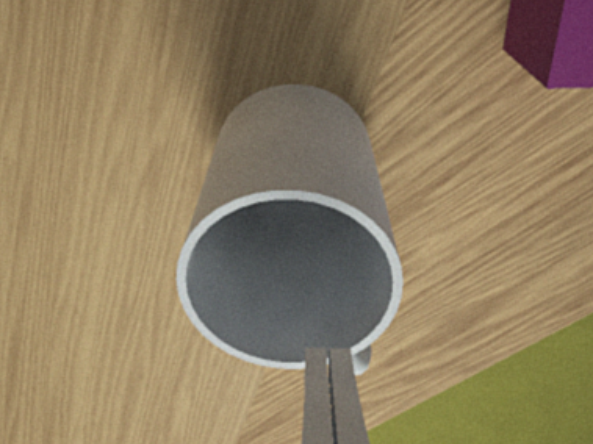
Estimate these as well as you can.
Camera distance of pixel x=587, y=340? Measure in inches. No need to be exact. Tell me briefly. Somewhere near 45in.
what is distance of the mug at x=291, y=247 to the camera
Measure in inches. No need to be exact. Tell me briefly. Approximately 10in.
How far from the camera would you say pixel x=22, y=361 is? Measure in inches. No need to be exact. Tell me briefly. I'd estimate 13in.
What is the depth separation between pixel x=154, y=158 and pixel x=407, y=383, the farther of the two? Measure in inches. No need to be exact. Tell me briefly. About 3in further away.
How far from the camera would you say pixel x=578, y=103 is? Measure in inches. No need to be exact. Tell me briefly. 10in or so.
Find the distance between pixel x=66, y=105 and the camera. Measure in inches. No need to be exact. Tell me briefly. It's roughly 10in from the lens.
What distance separates pixel x=190, y=91 from the camera? Measure in inches. No need to be exact. Tell me briefly. Its depth is about 10in.
